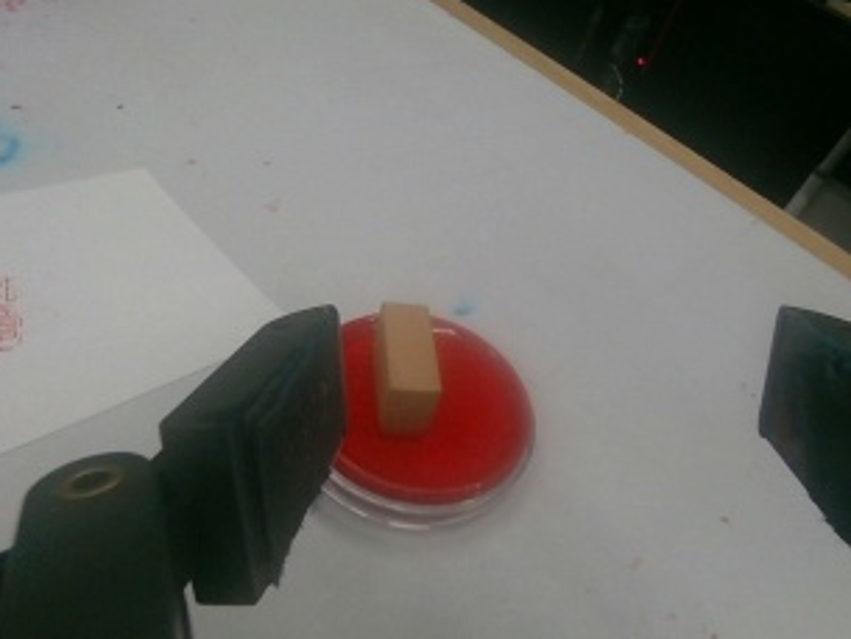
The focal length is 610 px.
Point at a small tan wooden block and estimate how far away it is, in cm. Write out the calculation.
Location: (405, 352)
Opposite edges: (407, 305), (407, 431)
Apparent size = 431 − 305 = 126 px
Physical size ≈ 3.8 cm
Distance = focal length × physical size / apparent size = 610 × 3.8 / 126 = 18.4 cm
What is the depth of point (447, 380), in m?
0.206
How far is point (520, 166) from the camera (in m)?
0.368
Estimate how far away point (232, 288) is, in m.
0.222
